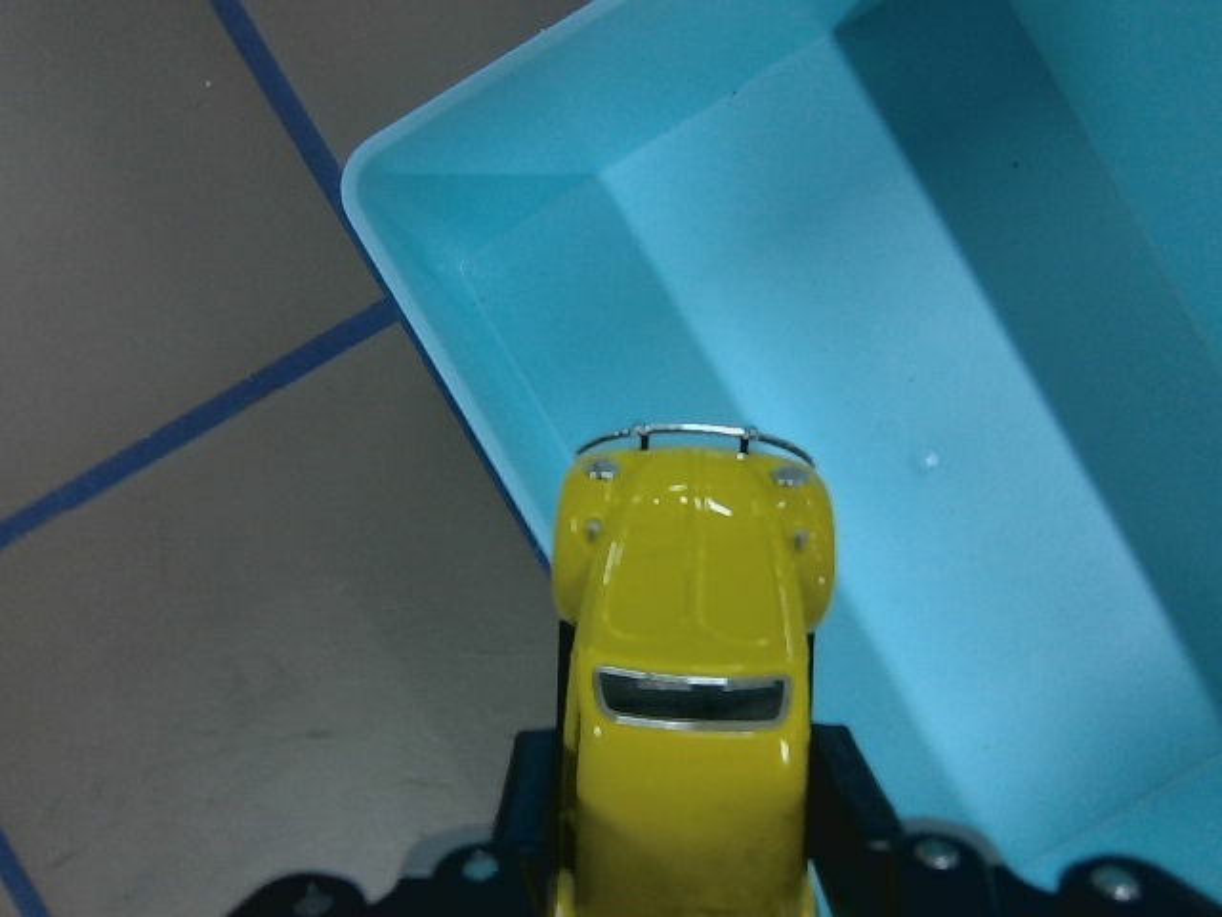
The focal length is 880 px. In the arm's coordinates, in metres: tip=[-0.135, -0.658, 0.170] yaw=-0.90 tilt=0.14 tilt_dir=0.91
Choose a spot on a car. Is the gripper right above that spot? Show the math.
Car: at (688, 669)
Going straight down, the gripper lands at: (682, 784)
Gap right in the image ≈ 0.001 m
Gap up in the image ≈ 0.026 m
Image right, in the arm's axes = (cos(yaw), sin(yaw)) = (cos(-0.90), sin(-0.90)) = (0.622, -0.783)
Image up, in the arm's axes = (-sin(yaw), cos(yaw)) = (0.783, 0.622)
Move = gap right × image right + gap up × image up = 0.001 × (0.622, -0.783) + 0.026 × (0.783, 0.622) = (0.021, 0.015) m
Goal = tip + move = (-0.135, -0.658) + (0.021, 0.015) = (-0.114, -0.643) m
Length of the move = √(0.021² + 0.015²) = 0.026 m
Lined up (within 0.02 m)? 0.026 ≥ 0.02, so no
